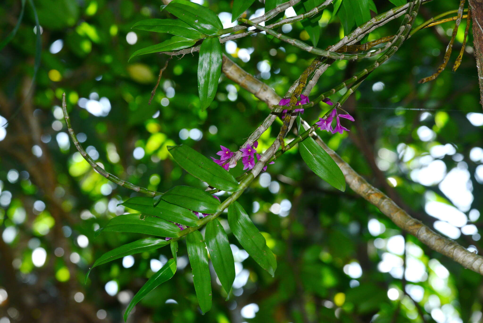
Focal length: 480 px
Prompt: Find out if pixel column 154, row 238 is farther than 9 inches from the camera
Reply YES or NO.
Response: YES

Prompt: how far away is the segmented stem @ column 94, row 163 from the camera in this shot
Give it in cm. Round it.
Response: about 51 centimeters

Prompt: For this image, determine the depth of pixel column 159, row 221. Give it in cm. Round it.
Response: about 52 centimeters

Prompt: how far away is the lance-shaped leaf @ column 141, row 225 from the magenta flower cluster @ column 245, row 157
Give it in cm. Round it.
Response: about 14 centimeters

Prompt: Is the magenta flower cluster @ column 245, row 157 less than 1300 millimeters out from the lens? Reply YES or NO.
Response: YES

